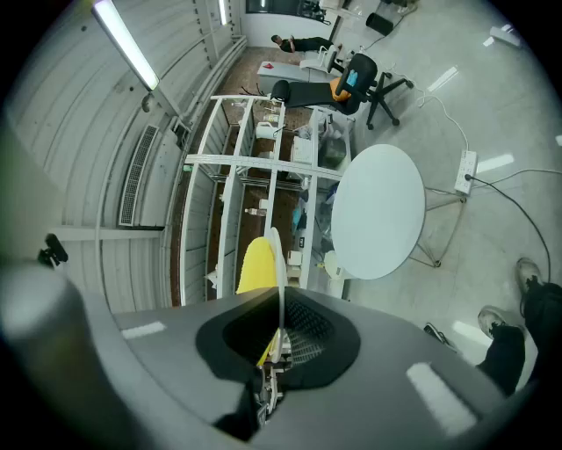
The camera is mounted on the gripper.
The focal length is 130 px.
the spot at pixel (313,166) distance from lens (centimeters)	130.6
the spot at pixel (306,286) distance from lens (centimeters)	123.9
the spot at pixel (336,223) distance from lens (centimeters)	62.2
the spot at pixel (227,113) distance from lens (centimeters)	189.6
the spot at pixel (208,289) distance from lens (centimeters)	173.2
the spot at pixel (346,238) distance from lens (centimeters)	53.2
